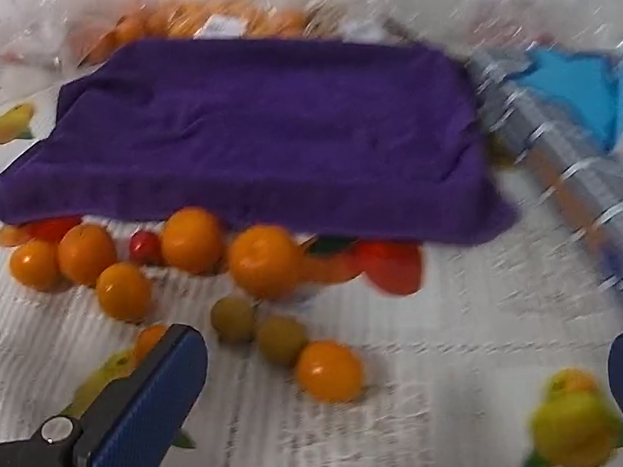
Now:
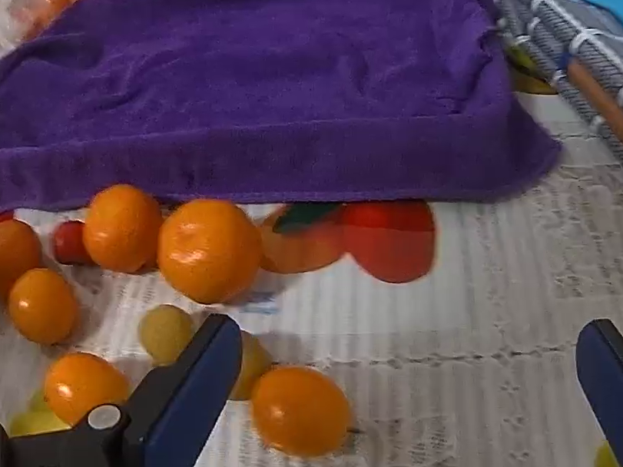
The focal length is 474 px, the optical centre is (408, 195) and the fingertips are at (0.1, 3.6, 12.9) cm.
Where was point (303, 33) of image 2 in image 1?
[327, 104]
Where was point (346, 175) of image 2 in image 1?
[362, 219]
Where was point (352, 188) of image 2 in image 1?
[367, 229]
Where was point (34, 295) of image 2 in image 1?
[117, 283]
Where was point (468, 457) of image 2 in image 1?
[441, 413]
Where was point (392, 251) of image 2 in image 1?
[392, 274]
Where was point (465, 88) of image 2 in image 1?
[451, 163]
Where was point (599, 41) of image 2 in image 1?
[556, 131]
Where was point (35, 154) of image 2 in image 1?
[106, 172]
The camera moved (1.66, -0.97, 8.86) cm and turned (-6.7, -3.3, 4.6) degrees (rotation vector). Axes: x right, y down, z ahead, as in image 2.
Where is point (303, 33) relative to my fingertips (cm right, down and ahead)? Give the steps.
In image 1: (327, 104)
Lens distortion: too large to triangulate
Estimated depth ≈ 31.4 cm
Right of the camera ≈ -7.4 cm
Down from the camera ≈ -11.4 cm
Offset = (right, down, depth) - fingertips = (-7.4, -11.4, 31.4) - (0.1, 3.6, 12.9) = (-7.5, -15.0, 18.5) cm
Between the fingers? no
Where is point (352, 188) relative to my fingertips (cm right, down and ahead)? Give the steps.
In image 1: (367, 229)
Lens distortion: small
Without the rotation = (367, 229) rotated by (6.7, 3.3, -4.6) degrees = (395, 176)
Disparity in x = 395 - 352 = 43 px
Pixels from centre = 395 - 408 = -13 px
Depth = (focal length * move right - pixels from centre * move ahead) / disparity = (474 * 1.66 - (-13) * 8.86) / 43 = (786.84 - (-115.18)) / 43 = 902.02 / 43 = 21.0 cm
Right of the camera = (x - centre x) * depth / focal length = (352 - 408) * 21.0 / 474 = -2.5 cm
Down from the camera = (y - centre y) * depth / focal length = (188 - 195) * 21.0 / 474 = -0.3 cm
Offset = (right, down, depth) - fingertips = (-2.5, -0.3, 21.0) - (0.1, 3.6, 12.9) = (-2.6, -3.9, 8.1) cm
Between the fingers? no
